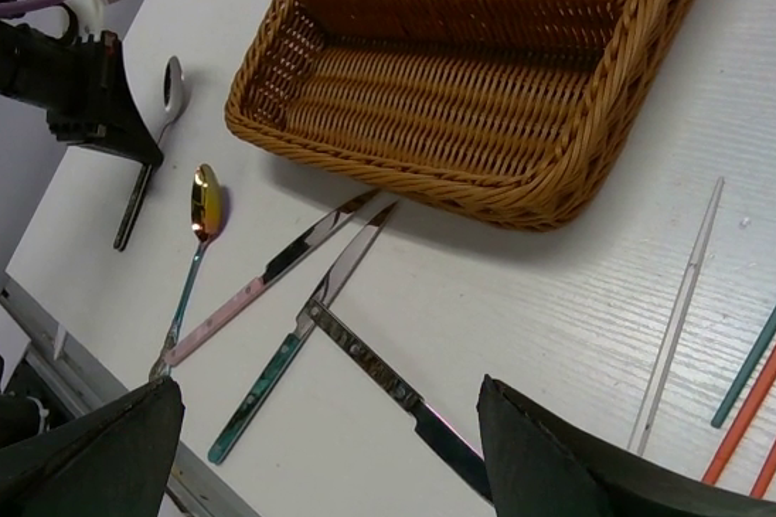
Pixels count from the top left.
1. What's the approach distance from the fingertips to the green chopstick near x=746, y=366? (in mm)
68 mm.
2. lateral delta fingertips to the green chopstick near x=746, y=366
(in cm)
18.9 cm right.
